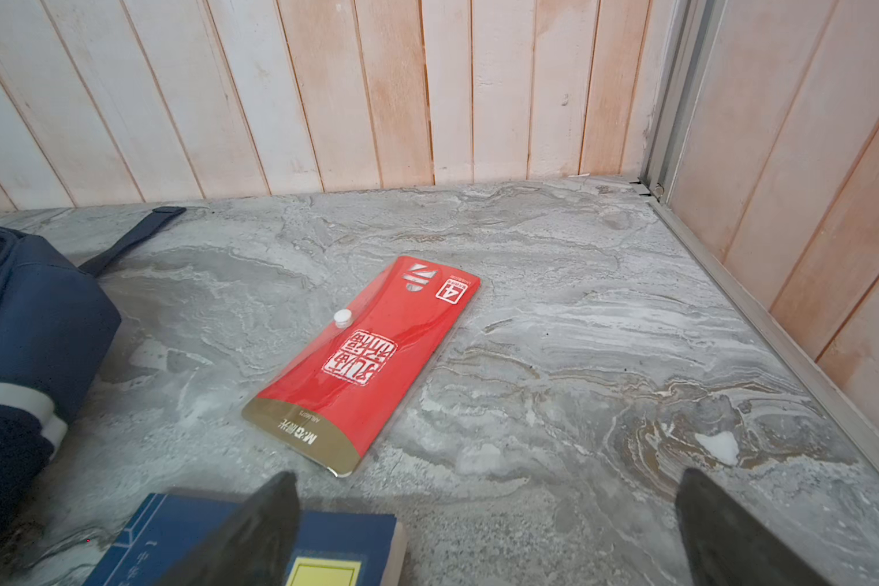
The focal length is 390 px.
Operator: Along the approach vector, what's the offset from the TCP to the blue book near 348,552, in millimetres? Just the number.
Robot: 34
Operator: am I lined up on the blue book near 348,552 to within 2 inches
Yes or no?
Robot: no
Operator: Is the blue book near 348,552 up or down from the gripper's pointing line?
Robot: down
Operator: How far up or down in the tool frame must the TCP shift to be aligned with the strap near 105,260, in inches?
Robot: down: 2.4
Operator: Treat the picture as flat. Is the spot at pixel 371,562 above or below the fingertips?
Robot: below
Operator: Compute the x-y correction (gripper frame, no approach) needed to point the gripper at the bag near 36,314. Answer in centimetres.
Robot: left: 23.7 / down: 2.6
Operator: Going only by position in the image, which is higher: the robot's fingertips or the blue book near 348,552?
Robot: the robot's fingertips
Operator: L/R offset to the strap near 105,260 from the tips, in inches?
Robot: left: 12.9
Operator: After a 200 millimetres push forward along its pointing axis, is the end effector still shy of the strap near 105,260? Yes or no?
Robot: yes
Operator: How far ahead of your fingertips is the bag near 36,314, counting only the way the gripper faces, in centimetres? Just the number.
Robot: 11.5
